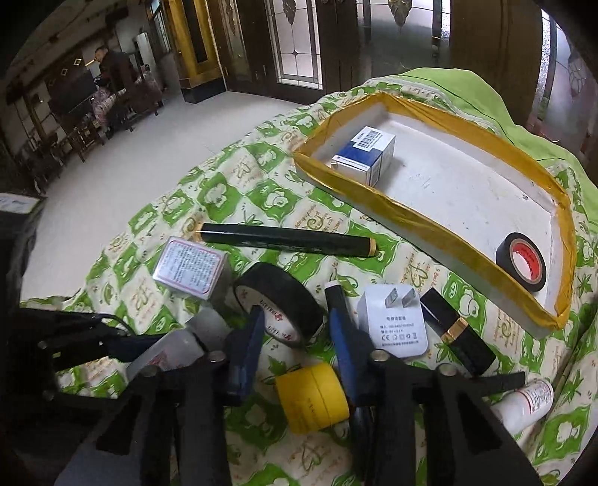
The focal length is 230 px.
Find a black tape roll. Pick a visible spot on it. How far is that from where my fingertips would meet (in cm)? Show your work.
Where the fingertips would meet: pixel (299, 314), depth ≈ 12.9 cm
Black tape roll: pixel (293, 314), depth ≈ 11.6 cm
Forward = object depth - fingertip depth = 11.6 - 12.9 = -1.3 cm
Right of the fingertips ≈ -0.3 cm
Down from the fingertips ≈ -0.4 cm
Distance = √(forward² + right² + down²) = √((-1.3)² + (-0.3)² + (-0.4)²) = 1.4 cm
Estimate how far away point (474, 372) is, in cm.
10.3
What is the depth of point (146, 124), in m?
2.011
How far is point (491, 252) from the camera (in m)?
0.155
